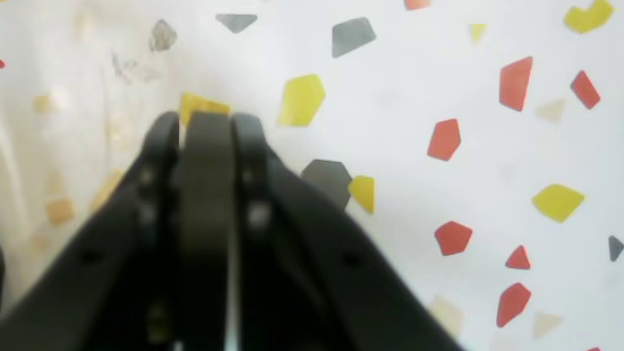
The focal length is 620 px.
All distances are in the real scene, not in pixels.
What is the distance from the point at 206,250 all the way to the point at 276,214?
13 millimetres

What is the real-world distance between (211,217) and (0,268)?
0.079 meters

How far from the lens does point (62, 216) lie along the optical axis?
0.483ft

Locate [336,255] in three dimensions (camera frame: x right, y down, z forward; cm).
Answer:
(0.3, 1.1, 8.7)

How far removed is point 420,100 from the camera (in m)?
0.169

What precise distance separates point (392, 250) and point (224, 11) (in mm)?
75

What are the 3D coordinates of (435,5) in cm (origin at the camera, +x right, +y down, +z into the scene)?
(3.1, -4.4, 17.1)

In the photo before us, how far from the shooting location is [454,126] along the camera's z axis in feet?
0.561

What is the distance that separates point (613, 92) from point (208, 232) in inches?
5.26

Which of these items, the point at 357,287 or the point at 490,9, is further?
the point at 490,9

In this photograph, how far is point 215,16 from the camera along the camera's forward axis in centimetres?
15.8

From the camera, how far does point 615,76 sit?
18.1 centimetres

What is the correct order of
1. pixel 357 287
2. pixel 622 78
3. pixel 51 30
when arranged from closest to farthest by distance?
pixel 357 287 → pixel 51 30 → pixel 622 78

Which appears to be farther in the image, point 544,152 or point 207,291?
point 544,152

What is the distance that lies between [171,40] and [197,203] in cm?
7.5

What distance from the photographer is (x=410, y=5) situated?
0.556ft

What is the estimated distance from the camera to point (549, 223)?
0.176 meters

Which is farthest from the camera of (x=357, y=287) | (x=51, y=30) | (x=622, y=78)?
(x=622, y=78)

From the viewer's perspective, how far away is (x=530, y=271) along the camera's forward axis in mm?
174

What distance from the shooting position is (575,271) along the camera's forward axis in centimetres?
17.7

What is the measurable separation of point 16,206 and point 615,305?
0.160m

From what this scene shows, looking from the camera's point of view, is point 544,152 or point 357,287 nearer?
point 357,287

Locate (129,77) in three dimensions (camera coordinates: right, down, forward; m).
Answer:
(-0.046, -0.025, 0.152)
